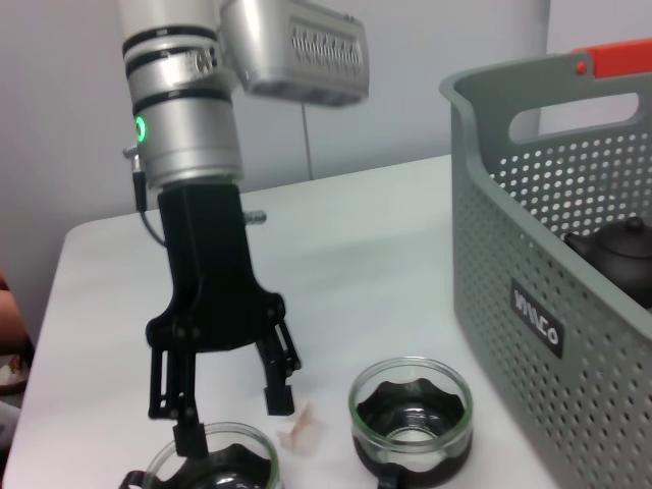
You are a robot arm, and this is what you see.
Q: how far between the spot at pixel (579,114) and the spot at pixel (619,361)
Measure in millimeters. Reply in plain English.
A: The spot at pixel (619,361) lies at a distance from the spot at pixel (579,114) of about 546 millimeters.
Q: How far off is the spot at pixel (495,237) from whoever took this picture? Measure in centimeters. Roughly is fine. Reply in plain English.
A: Seen from the camera, the spot at pixel (495,237) lies at a depth of 38 centimeters.
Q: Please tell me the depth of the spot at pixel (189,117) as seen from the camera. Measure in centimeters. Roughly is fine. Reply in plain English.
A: Relative to the camera, the spot at pixel (189,117) sits at a depth of 33 centimeters.
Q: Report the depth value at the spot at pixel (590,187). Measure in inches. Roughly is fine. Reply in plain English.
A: The camera is separated from the spot at pixel (590,187) by 20 inches.
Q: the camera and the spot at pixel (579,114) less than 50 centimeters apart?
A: Nope
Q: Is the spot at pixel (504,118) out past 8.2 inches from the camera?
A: Yep
